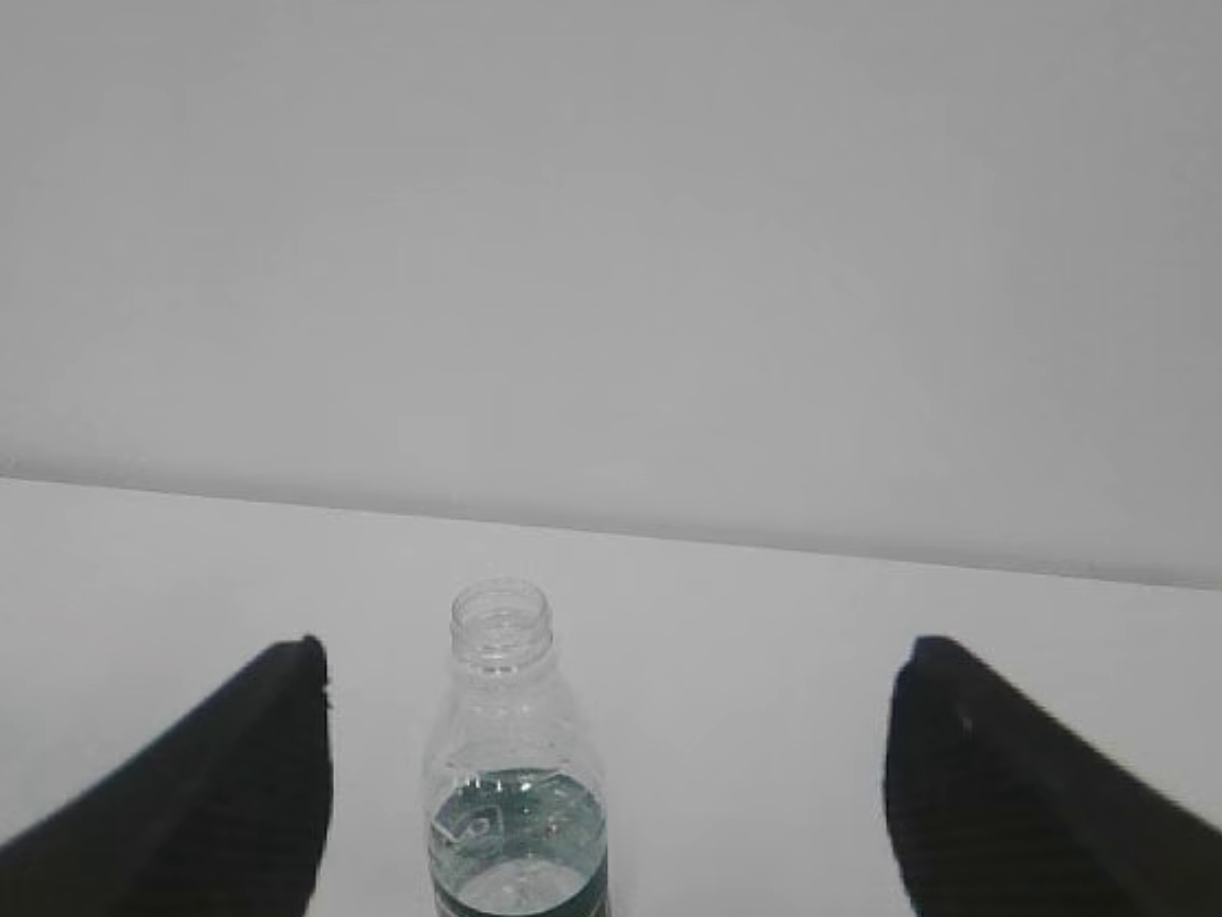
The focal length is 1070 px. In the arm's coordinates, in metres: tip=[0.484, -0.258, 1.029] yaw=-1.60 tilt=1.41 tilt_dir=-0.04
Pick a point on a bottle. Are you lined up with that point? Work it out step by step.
Bottle: at (512, 773)
Going straight down, the gripper lands: below the image
Offset right in the image ≈ -0.016 m
Offset up in the image ≈ 0.129 m
Image right, in the arm's axes = (cos(yaw), sin(yaw)) = (cos(-1.60), sin(-1.60)) = (-0.029, -1.000)
Image up, in the arm's axes = (-sin(yaw), cos(yaw)) = (1.000, -0.029)
Move = offset right × image right + offset up × image up = -0.016 × (-0.029, -1.000) + 0.129 × (1.000, -0.029) = (0.129, 0.012) m
Target = tip + move = (0.484, -0.258) + (0.129, 0.012) = (0.613, -0.246) m
Length of the move = √(0.129² + 0.012²) = 0.130 m
Lined up (within 0.02 m)? 0.130 ≥ 0.02, so no
